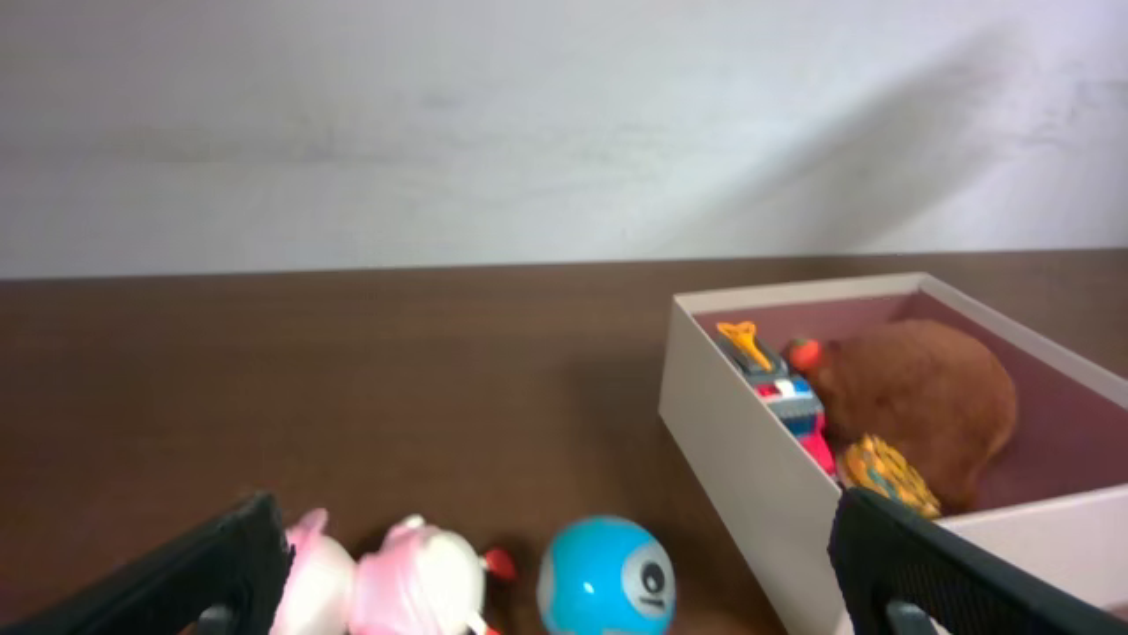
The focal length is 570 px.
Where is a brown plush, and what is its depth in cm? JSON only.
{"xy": [913, 387], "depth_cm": 32.5}
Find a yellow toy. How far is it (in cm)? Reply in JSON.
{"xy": [875, 468], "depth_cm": 30.3}
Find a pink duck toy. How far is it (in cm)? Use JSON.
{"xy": [409, 591], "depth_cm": 23.4}
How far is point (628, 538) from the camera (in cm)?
23.8
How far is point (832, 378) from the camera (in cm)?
36.0
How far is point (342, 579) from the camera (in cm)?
23.9
